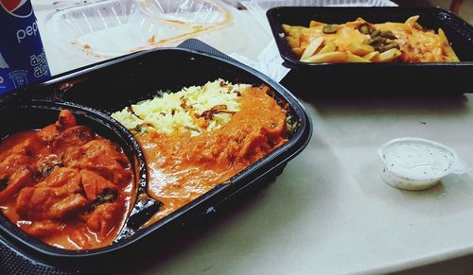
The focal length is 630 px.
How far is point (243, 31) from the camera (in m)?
0.736
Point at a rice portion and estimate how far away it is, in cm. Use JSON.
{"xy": [184, 110], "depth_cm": 53.2}
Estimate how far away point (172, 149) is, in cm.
48.4
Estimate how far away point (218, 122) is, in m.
0.515
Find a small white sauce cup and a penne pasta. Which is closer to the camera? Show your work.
Small white sauce cup: at (417, 163), depth ≈ 51.3 cm
Penne pasta: at (327, 58), depth ≈ 57.4 cm
Comparison: 51.3 < 57.4
Closer to the camera: small white sauce cup
